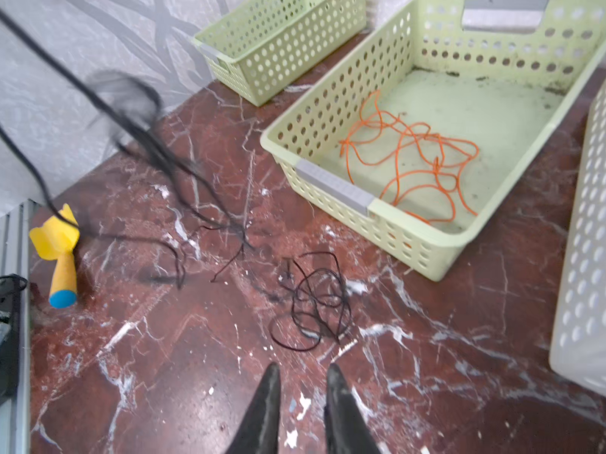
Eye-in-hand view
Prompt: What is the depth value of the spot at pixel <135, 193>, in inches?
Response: 17.0 in.

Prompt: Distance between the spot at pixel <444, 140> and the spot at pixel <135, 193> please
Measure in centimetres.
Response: Roughly 46.9 cm in a straight line.

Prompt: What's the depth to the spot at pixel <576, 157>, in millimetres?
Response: About 249 mm from the camera.

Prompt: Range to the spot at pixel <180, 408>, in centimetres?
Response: Looks like 23.0 cm.

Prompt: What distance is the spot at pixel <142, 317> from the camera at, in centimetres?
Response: I'd say 29.4 cm.

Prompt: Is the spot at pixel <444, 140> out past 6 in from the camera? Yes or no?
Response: yes

